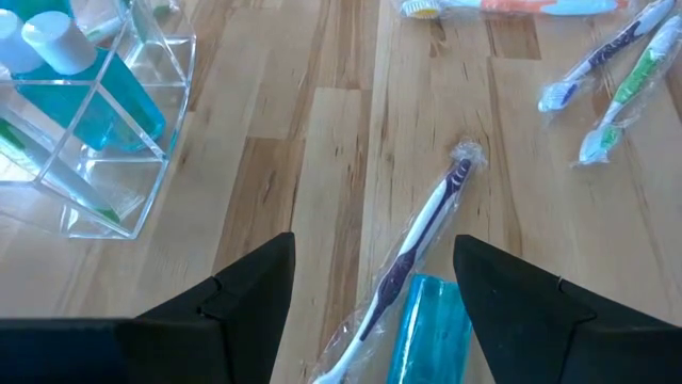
How far off is the white toothbrush at (27,154) from whoever took this picture? No need to be exact. 18 cm.
Left/right offset of the white toothbrush at (27,154) with respect to the end effector? No need to be exact. Left: 18 cm.
What lateral and vertical jog brings the TCP onto the line toward the bottle at (53,35)? No need to be exact. Left: 15 cm / up: 7 cm.
Along the approach direction, how far must the gripper still advance to reach the bottle at (53,35)? No need to be exact. 8 cm.
